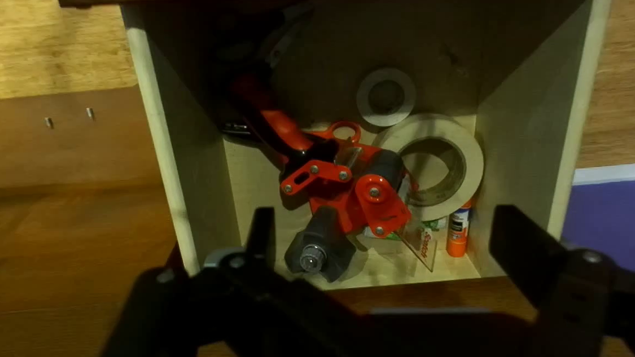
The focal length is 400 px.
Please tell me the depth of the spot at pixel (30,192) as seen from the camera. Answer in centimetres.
51.4 cm from the camera.
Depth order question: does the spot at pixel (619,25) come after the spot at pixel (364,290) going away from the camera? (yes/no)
Yes.
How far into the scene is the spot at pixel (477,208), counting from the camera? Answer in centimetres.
Its depth is about 46.2 cm.
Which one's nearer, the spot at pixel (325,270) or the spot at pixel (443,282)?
The spot at pixel (443,282) is closer to the camera.
